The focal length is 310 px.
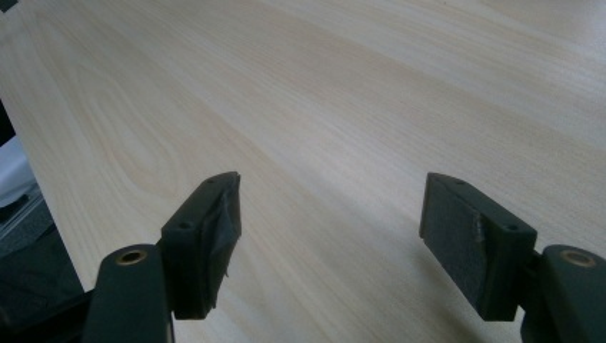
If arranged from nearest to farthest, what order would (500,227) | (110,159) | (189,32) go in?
(500,227)
(110,159)
(189,32)

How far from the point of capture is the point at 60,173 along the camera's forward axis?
0.653ft

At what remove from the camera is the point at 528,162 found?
0.402 feet

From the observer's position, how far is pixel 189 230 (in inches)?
2.56

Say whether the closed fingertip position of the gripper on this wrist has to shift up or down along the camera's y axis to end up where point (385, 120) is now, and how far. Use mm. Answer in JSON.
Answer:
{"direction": "up", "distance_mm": 31}

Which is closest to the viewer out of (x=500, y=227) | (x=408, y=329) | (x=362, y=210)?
(x=500, y=227)

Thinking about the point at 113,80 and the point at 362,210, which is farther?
the point at 113,80

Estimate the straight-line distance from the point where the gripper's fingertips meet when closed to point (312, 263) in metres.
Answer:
0.036

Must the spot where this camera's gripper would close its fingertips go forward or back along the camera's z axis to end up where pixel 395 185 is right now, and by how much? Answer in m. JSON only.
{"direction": "forward", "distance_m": 0.021}

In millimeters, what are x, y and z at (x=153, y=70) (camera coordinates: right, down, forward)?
(-105, -71, 218)

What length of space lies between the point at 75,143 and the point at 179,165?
93 millimetres

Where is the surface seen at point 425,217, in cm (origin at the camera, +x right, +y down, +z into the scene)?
(3.8, 1.5, 9.7)

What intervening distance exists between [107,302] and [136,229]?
12.2 cm

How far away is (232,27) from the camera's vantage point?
213mm

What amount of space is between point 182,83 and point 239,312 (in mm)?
147

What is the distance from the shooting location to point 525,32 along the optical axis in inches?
5.80

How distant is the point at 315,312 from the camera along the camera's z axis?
0.396 feet

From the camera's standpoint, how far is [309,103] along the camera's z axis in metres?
0.166

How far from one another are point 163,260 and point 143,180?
0.127 m

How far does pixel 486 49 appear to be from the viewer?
0.149 m

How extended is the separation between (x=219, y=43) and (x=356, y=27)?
9.2 centimetres

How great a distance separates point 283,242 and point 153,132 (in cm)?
11.4

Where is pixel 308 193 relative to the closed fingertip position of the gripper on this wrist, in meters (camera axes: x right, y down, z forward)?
(-0.006, 0.004, 0.031)

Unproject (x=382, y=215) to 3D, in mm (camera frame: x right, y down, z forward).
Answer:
(33, 18, 130)

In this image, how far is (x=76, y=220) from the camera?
0.177 meters

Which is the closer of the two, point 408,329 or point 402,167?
point 408,329

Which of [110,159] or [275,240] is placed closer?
[275,240]
